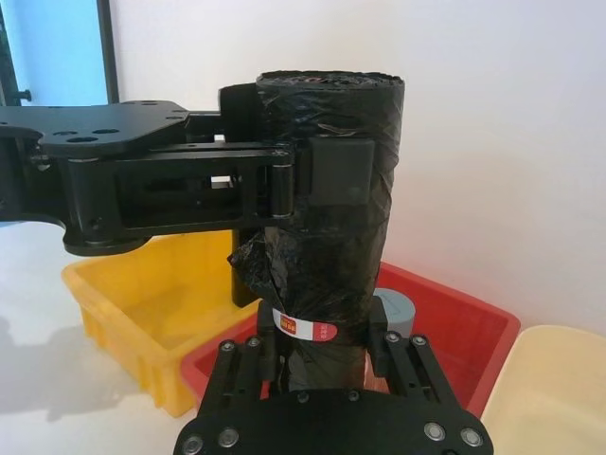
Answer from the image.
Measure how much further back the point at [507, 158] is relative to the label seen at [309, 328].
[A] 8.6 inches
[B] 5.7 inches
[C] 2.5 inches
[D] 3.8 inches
A

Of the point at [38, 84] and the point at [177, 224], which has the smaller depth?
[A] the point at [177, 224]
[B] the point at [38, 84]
A

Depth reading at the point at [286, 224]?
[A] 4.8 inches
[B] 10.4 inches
A

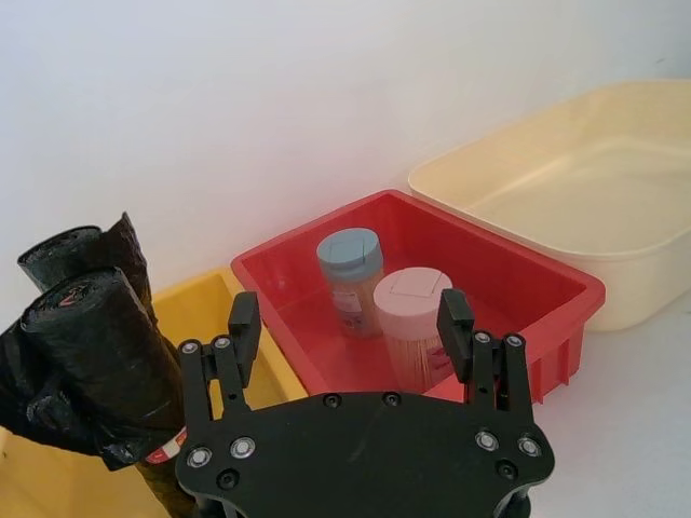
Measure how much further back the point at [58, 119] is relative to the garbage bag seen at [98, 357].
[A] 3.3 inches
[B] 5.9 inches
B

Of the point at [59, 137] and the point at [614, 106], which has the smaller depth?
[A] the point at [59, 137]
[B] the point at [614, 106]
A

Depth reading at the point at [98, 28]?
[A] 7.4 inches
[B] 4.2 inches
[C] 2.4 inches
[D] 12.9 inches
D

